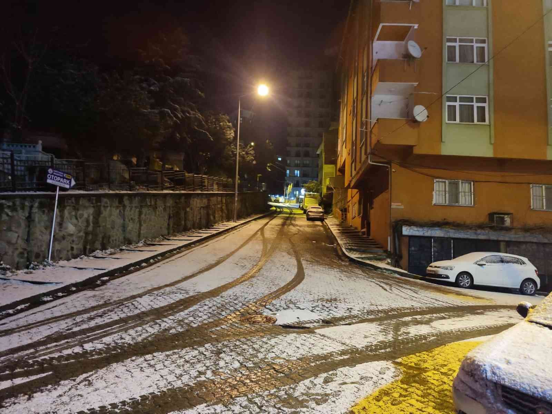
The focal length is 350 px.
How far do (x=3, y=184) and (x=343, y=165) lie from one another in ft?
95.8

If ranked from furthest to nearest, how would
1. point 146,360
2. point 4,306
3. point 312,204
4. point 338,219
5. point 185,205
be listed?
point 312,204, point 338,219, point 185,205, point 4,306, point 146,360

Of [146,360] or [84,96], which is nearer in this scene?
[146,360]

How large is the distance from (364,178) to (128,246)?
15158 mm

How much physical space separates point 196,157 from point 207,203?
9.29 metres

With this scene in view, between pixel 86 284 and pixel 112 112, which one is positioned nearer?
pixel 86 284

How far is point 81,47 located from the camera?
24.2 meters

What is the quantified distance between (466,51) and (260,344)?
59.5 feet

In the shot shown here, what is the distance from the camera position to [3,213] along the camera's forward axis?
8.96 meters

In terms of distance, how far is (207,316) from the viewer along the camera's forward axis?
6.49 m

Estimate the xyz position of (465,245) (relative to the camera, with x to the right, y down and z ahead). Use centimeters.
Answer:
(874, 179, 1631)

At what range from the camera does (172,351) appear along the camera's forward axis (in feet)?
15.6

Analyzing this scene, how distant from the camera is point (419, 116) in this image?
51.9ft

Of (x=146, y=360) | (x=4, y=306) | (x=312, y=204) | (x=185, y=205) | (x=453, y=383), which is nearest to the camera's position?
(x=453, y=383)

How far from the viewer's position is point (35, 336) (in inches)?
210

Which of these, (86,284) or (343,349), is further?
(86,284)

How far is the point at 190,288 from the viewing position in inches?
347

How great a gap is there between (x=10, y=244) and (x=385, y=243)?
1521 centimetres

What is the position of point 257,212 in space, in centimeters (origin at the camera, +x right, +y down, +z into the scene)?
(-238, 68, 4475)

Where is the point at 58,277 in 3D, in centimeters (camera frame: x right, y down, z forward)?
(-552, 179, 895)

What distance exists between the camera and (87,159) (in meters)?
22.1

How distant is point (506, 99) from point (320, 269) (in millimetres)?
12617

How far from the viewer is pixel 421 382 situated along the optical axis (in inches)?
158
